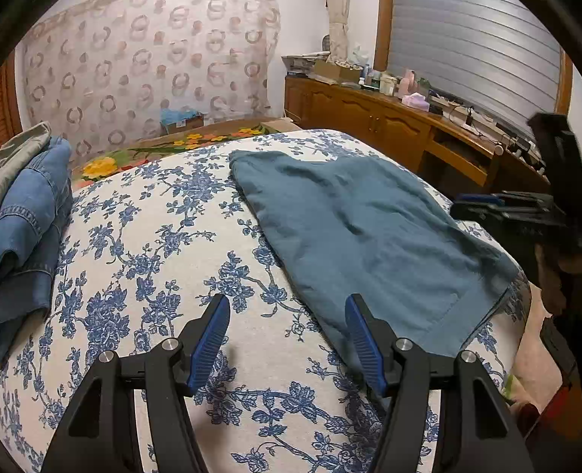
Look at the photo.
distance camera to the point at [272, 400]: 11 centimetres.
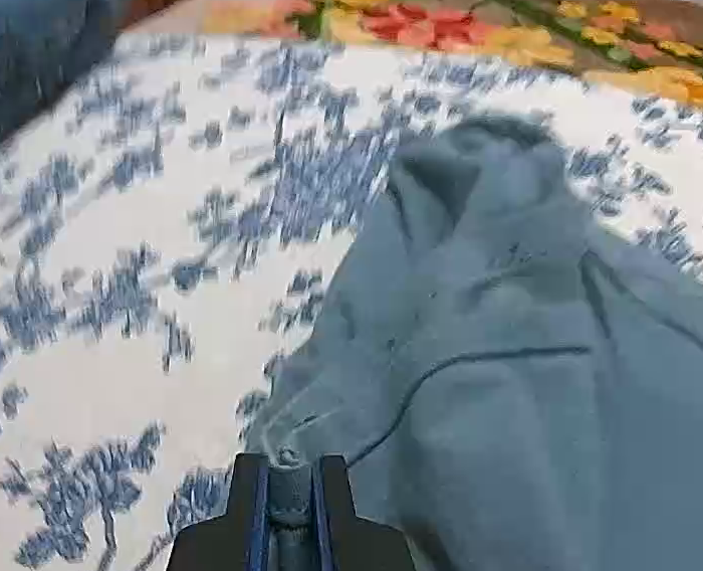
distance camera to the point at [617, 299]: 17 centimetres.
